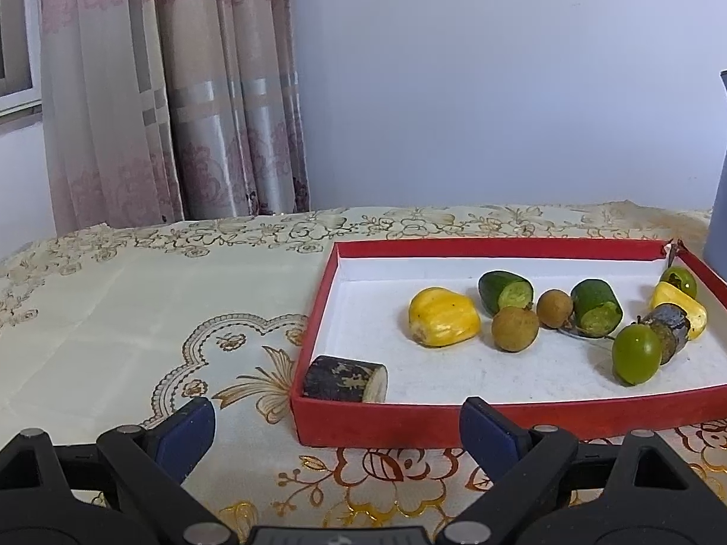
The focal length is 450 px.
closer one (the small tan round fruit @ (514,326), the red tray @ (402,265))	small tan round fruit
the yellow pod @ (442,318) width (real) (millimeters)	46
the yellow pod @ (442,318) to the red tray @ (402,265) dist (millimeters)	94
